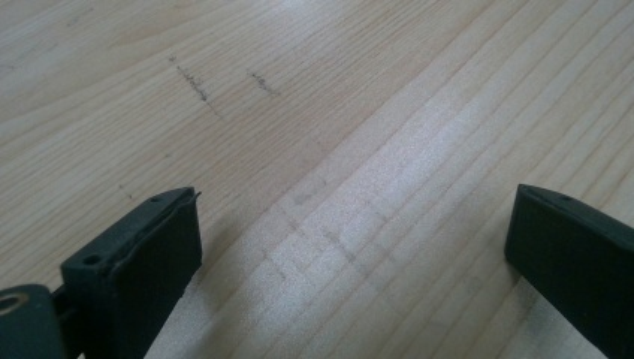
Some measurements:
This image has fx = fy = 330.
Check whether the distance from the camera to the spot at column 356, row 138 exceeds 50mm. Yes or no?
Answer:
yes
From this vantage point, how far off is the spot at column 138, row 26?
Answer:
145mm
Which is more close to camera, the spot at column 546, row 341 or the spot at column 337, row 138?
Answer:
the spot at column 546, row 341
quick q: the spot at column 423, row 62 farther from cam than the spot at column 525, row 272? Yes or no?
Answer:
yes
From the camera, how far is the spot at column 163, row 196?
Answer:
78mm
